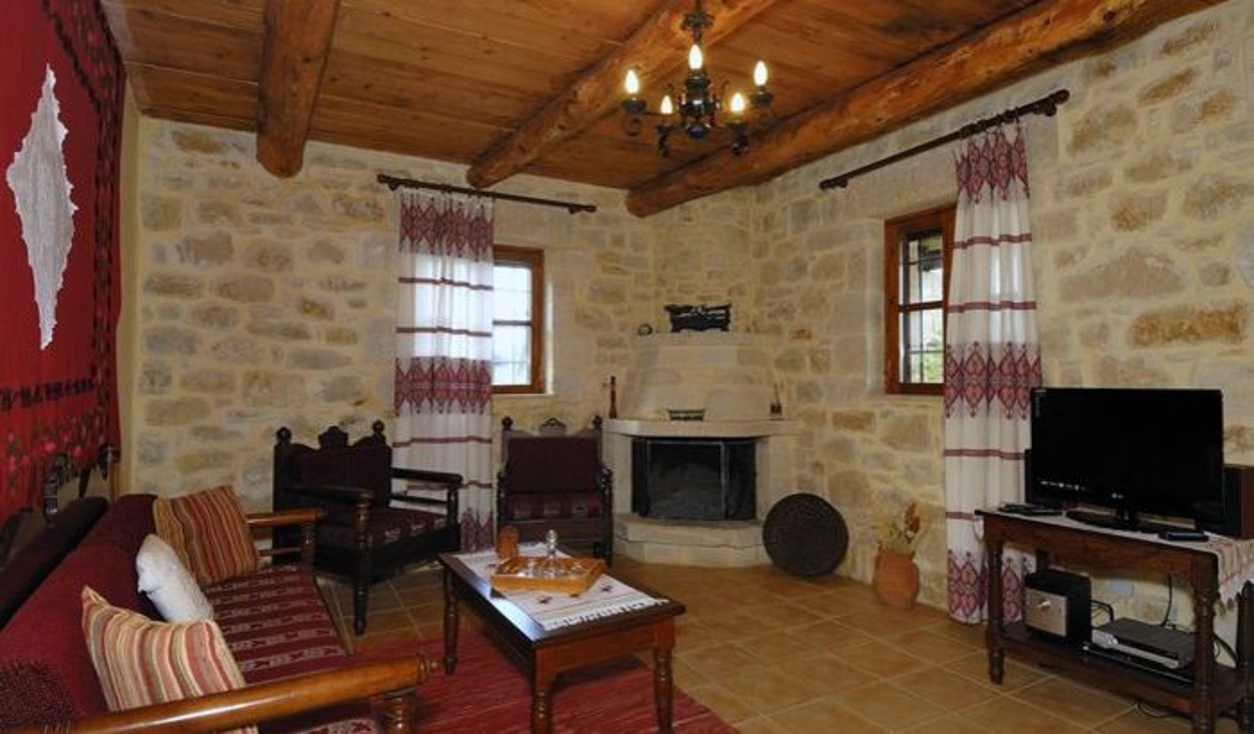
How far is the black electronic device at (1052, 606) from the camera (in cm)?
277.0
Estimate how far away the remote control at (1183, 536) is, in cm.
245.5
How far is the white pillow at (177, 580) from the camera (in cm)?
180.1
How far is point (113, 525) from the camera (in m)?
2.143
